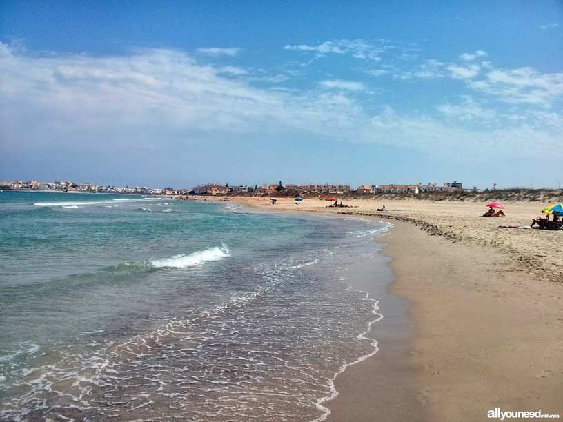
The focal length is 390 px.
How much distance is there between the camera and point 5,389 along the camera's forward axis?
4379 millimetres

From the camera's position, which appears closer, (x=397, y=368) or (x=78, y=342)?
(x=397, y=368)

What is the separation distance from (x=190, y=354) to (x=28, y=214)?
41.2 meters

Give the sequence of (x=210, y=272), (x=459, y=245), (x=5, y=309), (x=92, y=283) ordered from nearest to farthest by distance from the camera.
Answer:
(x=5, y=309)
(x=92, y=283)
(x=210, y=272)
(x=459, y=245)

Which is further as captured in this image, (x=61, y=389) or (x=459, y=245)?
(x=459, y=245)

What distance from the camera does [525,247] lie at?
12953 mm

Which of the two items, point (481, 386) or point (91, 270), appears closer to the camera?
point (481, 386)

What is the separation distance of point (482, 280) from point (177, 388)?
7.36 meters

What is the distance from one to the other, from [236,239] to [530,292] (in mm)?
14698

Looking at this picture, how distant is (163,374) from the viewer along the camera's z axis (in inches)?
187

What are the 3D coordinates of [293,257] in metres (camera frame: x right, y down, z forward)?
(0.44, 1.71, 14.45)

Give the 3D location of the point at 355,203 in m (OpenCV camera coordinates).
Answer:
(13.39, -1.31, 70.94)

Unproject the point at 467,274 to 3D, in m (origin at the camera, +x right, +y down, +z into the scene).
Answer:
(4.61, 1.58, 9.75)

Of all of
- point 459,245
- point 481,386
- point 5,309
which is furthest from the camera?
point 459,245

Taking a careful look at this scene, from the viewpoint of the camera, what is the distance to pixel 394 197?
78562mm

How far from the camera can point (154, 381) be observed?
15.0 feet

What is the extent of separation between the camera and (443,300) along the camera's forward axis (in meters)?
7.71

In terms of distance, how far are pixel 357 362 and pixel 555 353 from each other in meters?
2.37

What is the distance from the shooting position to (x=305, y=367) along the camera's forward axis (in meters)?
4.84

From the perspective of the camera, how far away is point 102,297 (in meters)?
8.43

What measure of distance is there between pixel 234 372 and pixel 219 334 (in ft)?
4.89

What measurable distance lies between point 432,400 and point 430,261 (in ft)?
29.1

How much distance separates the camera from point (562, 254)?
11195mm
